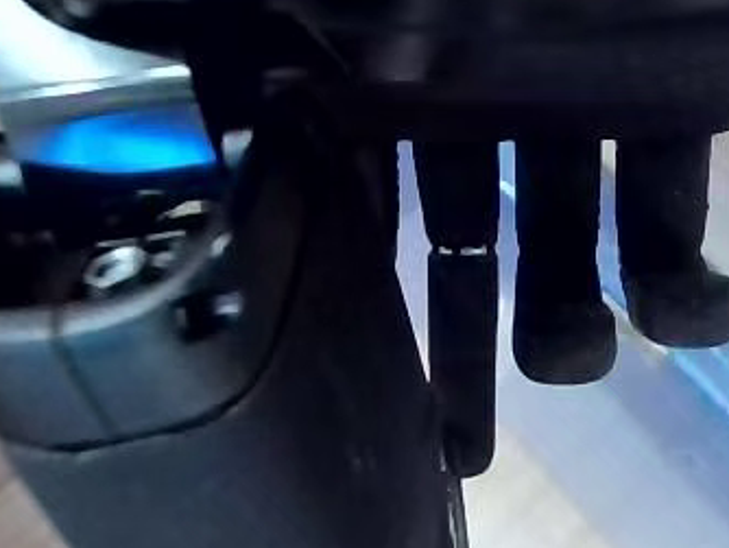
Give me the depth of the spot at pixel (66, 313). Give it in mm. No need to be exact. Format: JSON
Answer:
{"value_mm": 51}
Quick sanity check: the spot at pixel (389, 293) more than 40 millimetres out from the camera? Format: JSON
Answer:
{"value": true}
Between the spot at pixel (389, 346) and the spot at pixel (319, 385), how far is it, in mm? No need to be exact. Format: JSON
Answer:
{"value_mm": 14}
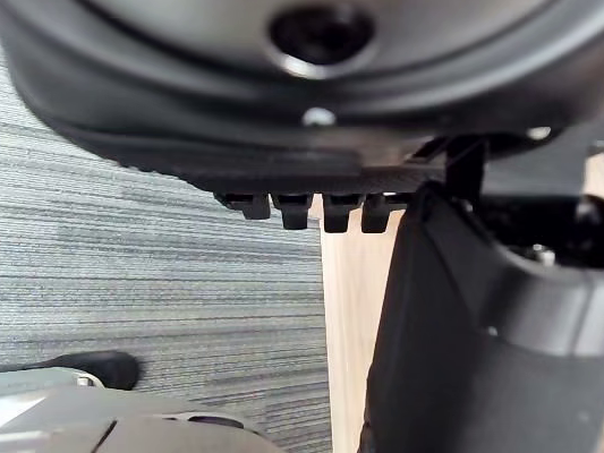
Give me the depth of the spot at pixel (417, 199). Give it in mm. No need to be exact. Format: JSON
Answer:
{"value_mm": 71}
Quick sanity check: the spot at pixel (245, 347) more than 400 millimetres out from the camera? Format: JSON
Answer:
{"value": true}
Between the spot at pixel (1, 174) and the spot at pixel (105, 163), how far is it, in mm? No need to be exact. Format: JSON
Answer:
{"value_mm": 138}
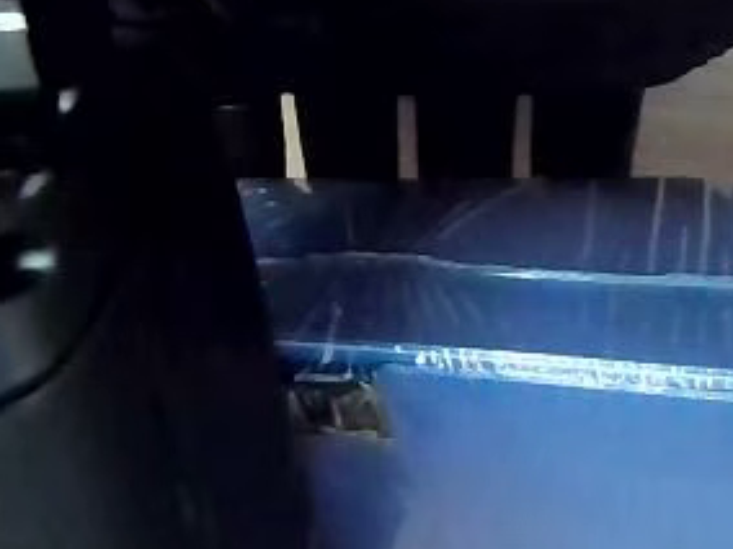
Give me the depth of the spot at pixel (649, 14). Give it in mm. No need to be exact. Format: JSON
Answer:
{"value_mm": 64}
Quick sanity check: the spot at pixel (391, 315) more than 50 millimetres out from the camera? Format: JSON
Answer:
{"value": true}
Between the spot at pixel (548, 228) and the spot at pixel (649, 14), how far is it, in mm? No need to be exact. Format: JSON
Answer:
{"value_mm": 26}
